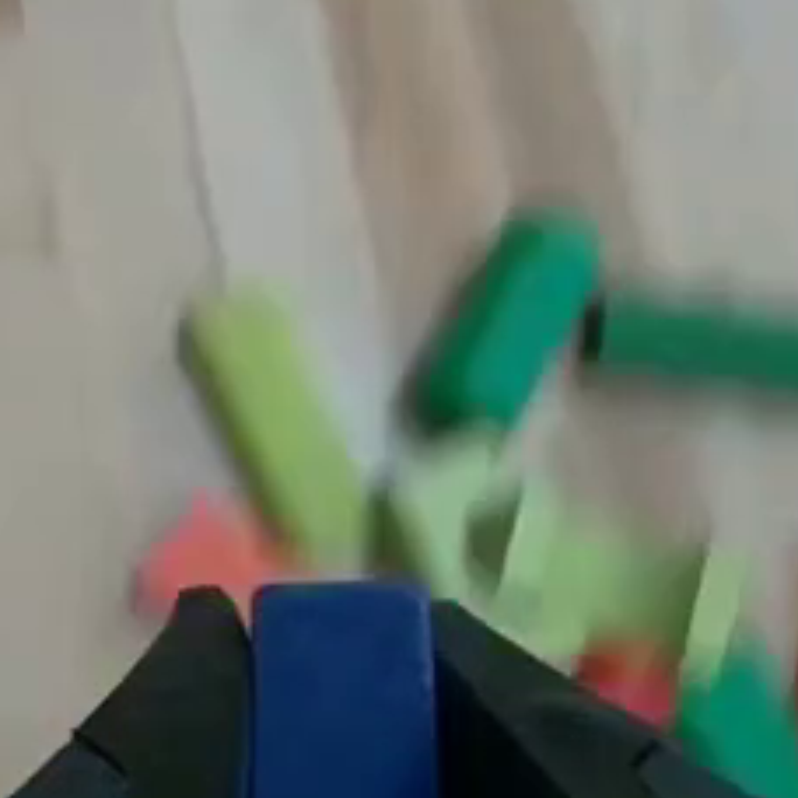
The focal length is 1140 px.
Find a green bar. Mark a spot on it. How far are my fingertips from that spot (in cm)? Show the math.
Where the fingertips would meet: pixel (342, 638), depth: about 10.9 cm
Green bar: pixel (281, 432), depth: about 29.4 cm
Forward = object depth - fingertip depth = 29.4 - 10.9 = 18.5 cm
Right of the fingertips: about 0.2 cm
Down from the fingertips: about -2.2 cm
Total distance = sqrt(forward^2 + right^2 + down^2) = sqrt(18.5^2 + 0.2^2 + (-2.2)^2) = 18.6 cm
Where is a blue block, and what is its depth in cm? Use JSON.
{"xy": [341, 635], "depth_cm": 9.0}
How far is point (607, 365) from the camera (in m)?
0.315
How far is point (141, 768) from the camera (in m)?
0.070
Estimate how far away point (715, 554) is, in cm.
28.5
